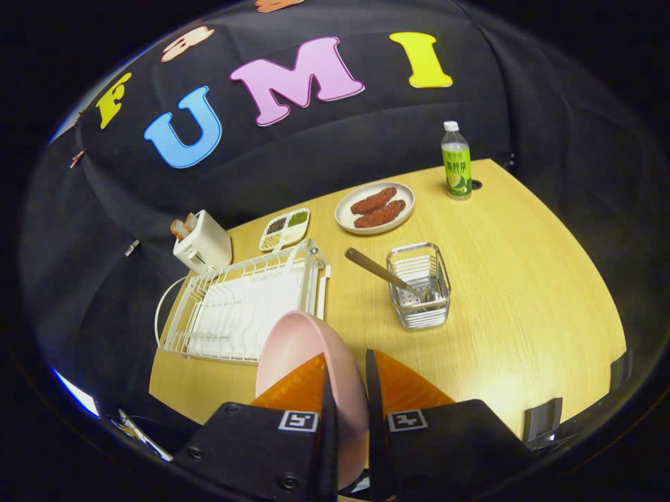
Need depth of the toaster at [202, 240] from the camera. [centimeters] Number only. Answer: 55.0
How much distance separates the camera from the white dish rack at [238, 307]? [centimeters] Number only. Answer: 48.5
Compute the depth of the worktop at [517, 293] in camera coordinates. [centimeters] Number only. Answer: 26.7
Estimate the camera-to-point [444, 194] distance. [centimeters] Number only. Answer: 51.1
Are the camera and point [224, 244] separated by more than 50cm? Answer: Yes
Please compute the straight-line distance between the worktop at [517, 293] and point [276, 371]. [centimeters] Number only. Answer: 36.0
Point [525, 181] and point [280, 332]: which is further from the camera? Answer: point [525, 181]
